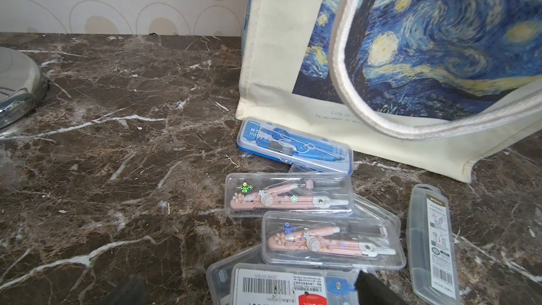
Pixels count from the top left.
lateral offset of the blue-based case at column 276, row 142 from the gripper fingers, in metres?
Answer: 0.035 m right
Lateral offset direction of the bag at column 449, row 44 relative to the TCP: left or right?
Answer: right
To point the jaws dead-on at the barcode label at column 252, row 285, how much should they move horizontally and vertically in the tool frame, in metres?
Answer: 0.003 m right, 0.070 m down
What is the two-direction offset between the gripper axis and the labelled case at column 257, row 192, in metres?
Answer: 0.008 m right, 0.041 m down
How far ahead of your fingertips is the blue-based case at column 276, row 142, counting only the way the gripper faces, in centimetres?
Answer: 20.3 cm
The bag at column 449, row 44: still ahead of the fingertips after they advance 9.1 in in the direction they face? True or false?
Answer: false
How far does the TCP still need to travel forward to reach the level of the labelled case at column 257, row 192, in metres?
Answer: 0.130 m
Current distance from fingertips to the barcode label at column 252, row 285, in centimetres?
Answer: 8.6 cm
